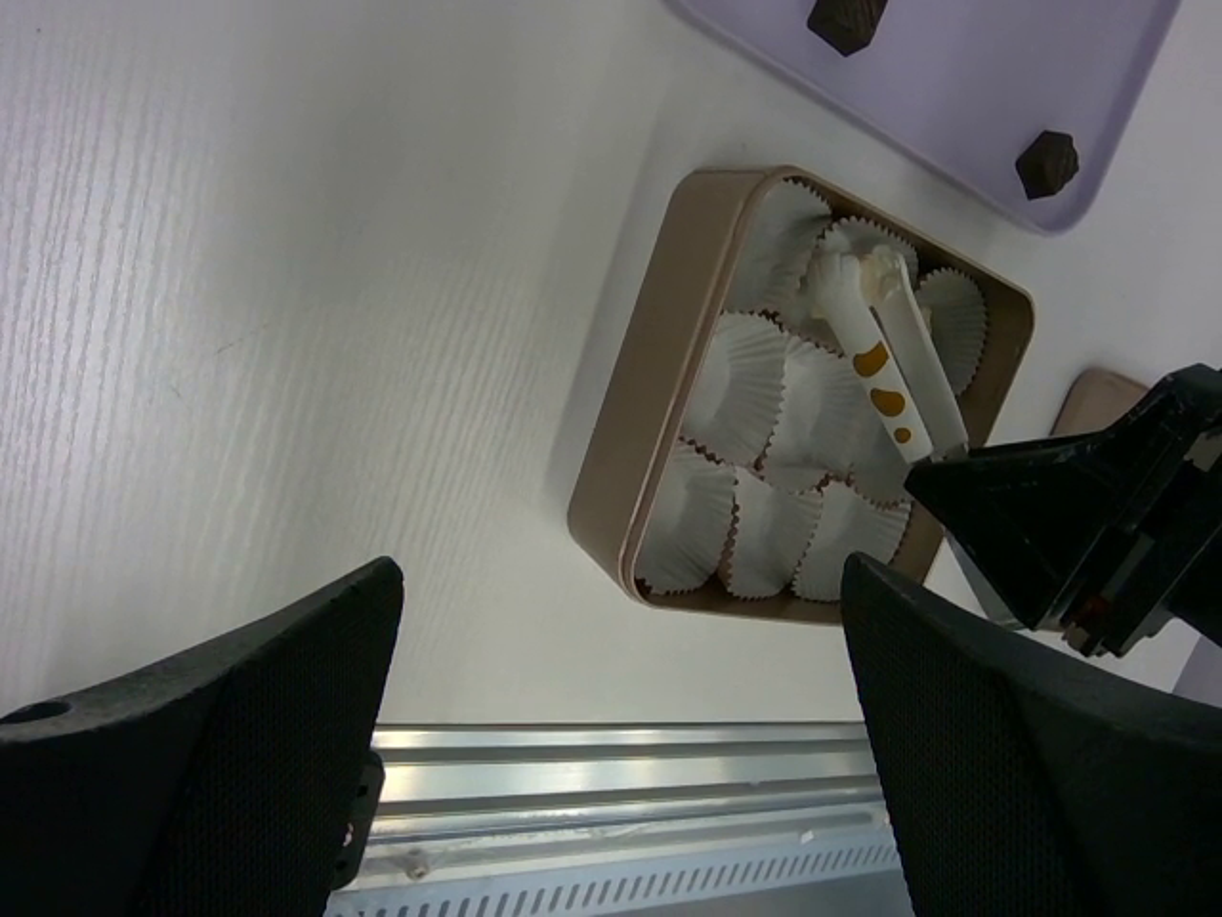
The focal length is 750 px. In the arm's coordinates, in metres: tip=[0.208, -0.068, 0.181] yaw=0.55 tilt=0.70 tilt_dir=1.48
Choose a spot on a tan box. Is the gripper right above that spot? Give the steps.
Tan box: at (715, 201)
Spot straight below the gripper: (418, 378)
Error right in the picture ≈ 0.114 m
Error up in the picture ≈ 0.065 m
Picture right, in the arm's axes = (cos(yaw), sin(yaw)) = (cos(0.55), sin(0.55)) = (0.853, 0.523)
Picture up, in the arm's axes = (-sin(yaw), cos(yaw)) = (-0.523, 0.853)
Move = error right · picture right + error up · picture up = 0.114 · (0.853, 0.523) + 0.065 · (-0.523, 0.853) = (0.063, 0.115) m
Target = tip + move = (0.208, -0.068) + (0.063, 0.115) = (0.271, 0.047) m
Length of the move = √(0.063² + 0.115²) = 0.131 m
Lined up (within 0.02 m)? 0.131 ≥ 0.02, so no
